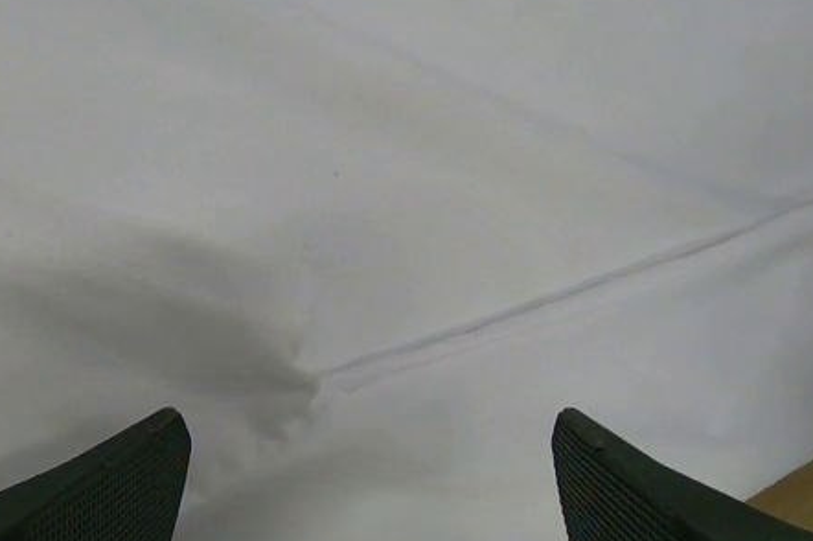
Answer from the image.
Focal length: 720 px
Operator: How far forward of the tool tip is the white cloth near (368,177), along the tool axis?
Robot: Approximately 94 millimeters
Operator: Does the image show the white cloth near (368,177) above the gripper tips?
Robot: Yes
